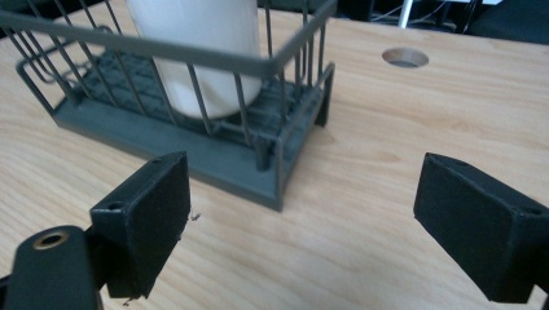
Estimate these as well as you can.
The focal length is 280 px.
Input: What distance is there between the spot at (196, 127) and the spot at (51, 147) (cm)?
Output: 13.7
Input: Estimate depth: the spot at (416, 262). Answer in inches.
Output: 6.1
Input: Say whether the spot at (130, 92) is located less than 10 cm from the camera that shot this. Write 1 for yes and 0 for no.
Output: 0
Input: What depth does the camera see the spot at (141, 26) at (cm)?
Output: 14.2
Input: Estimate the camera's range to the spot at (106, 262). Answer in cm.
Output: 6.3
